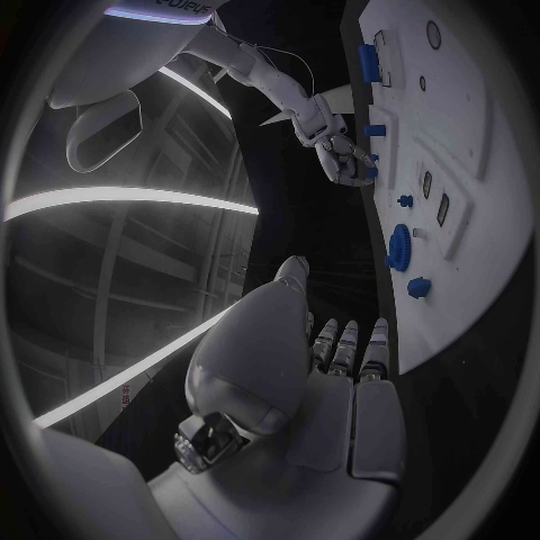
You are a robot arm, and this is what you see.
[request] What is the depth separation between pixel column 291, row 180 and pixel column 149, row 344, the farther of the two, in m? No need to be exact. Reply in plain English.
[reply] Pixel column 149, row 344 is 0.4 meters farther back.
[request] What's the z-distance of pixel column 170, row 281 from the camera, in m? No need to be exact. Reply in plain English.
[reply] Roughly 2.0 meters from the viewpoint.
[request] Find the distance between pixel column 296, row 190 and the camera. (in m) No need to be exact. Reply in plain English.
[reply] Somewhere near 1.4 meters.
[request] Estimate the distance between the camera and pixel column 365, row 243. (in m) No need to be exact. Reply in plain English.
[reply] Maybe 1.1 meters.
[request] Between pixel column 149, row 344 and pixel column 170, row 281, how far is it, in m? No need to be exact. Reply in plain English.
[reply] Best guess: 0.9 meters.
[request] what is distance of pixel column 189, row 259 to the camera
(in m) No need to be exact. Reply in plain English.
[reply] I'd say 2.3 meters.
